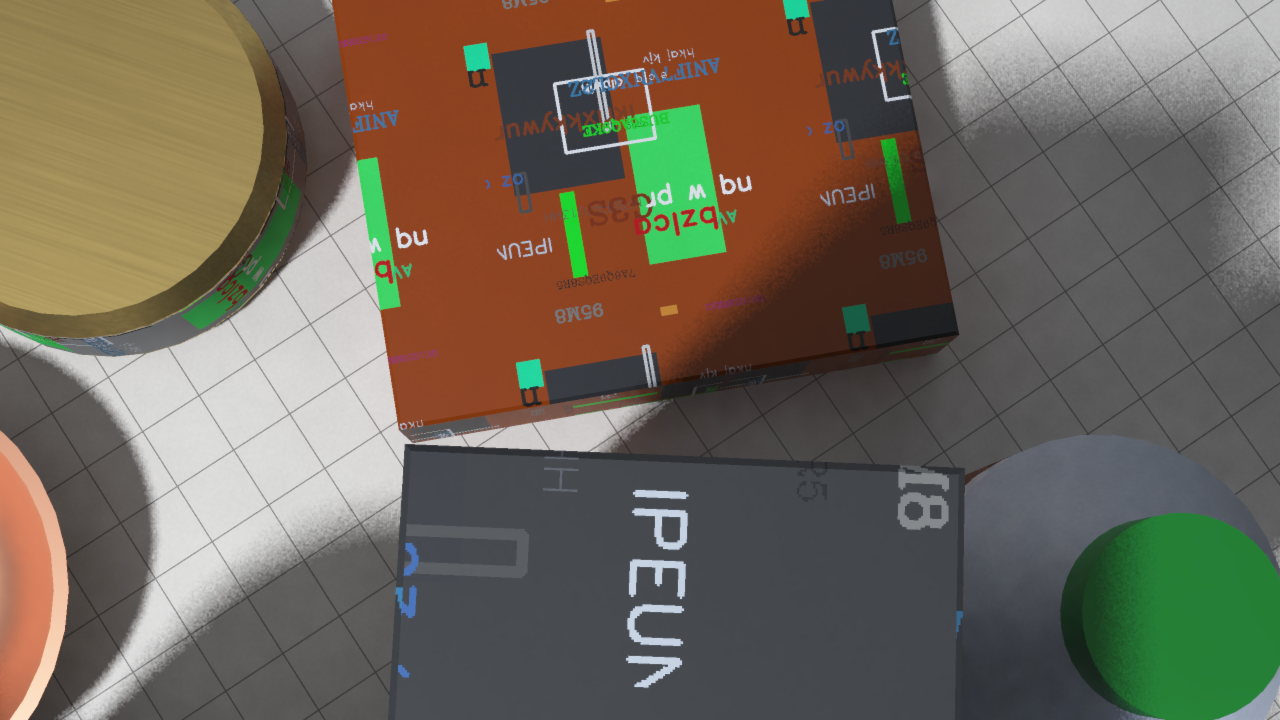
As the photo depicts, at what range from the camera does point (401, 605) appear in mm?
187

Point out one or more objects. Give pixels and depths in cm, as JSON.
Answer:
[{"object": "bottle", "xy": [1114, 589], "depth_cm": 26.5}]

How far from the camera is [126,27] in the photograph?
0.385 metres

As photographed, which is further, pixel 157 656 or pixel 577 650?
pixel 157 656

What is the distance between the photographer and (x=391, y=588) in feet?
1.324

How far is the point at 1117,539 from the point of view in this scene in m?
0.266

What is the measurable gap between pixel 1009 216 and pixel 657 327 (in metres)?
0.091

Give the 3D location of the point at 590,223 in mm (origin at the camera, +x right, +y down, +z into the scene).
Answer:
(-10, -29, 386)

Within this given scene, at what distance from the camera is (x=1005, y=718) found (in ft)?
0.969

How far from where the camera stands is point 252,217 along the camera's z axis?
0.381 m

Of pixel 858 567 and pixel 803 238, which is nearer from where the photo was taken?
pixel 858 567

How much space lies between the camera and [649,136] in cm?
38.9

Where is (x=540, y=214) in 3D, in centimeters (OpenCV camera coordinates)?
(-2.1, -3.1, 38.6)

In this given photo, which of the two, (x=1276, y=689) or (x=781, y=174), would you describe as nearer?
(x=1276, y=689)

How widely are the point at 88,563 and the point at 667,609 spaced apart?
0.250 metres

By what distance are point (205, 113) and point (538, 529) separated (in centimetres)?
22.1

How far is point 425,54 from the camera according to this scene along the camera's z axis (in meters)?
0.391

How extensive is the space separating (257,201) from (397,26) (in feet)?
0.159
